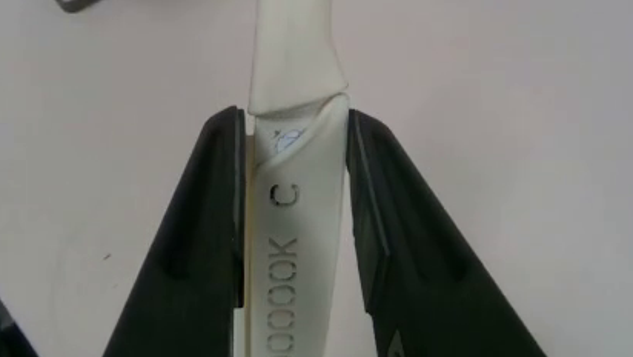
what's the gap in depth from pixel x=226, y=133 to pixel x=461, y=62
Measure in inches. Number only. 10.6
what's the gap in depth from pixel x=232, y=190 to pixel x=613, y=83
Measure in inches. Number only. 11.6
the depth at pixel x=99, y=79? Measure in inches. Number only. 13.0
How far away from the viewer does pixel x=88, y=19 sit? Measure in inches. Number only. 13.6
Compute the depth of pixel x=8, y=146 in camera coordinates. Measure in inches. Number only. 11.9
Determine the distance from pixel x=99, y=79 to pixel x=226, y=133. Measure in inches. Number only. 10.3
